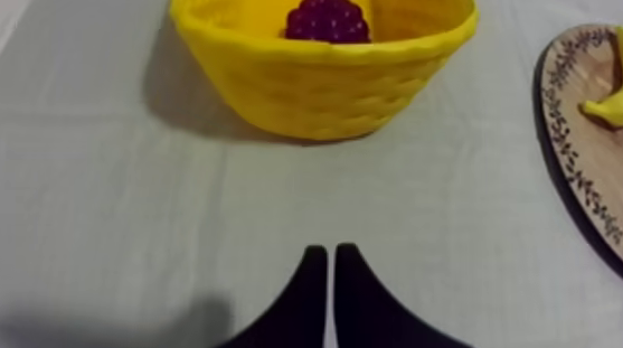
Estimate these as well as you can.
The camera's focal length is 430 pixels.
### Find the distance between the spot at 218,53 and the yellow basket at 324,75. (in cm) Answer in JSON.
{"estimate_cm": 6.0}

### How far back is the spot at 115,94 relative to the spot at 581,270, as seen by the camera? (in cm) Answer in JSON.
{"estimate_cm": 4.8}

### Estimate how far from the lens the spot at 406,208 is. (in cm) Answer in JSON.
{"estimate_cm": 30.6}

